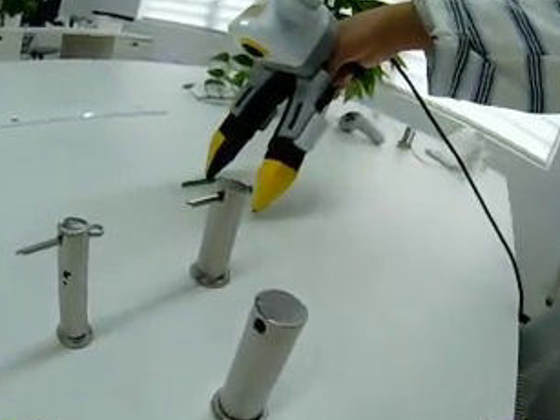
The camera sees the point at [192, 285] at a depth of 23.1 centimeters.
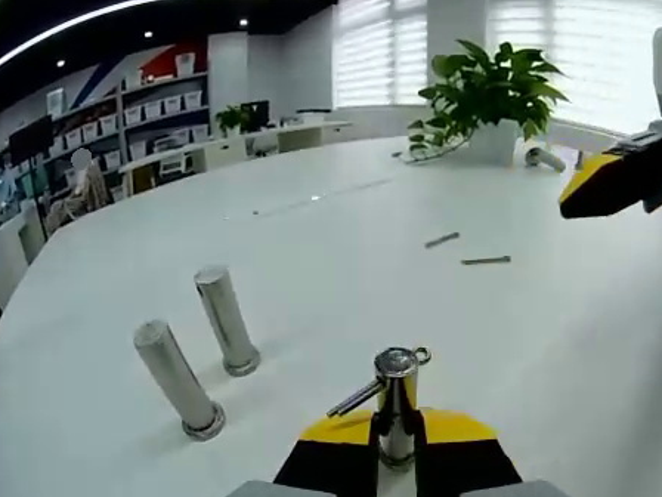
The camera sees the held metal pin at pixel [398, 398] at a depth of 9.0 centimeters.
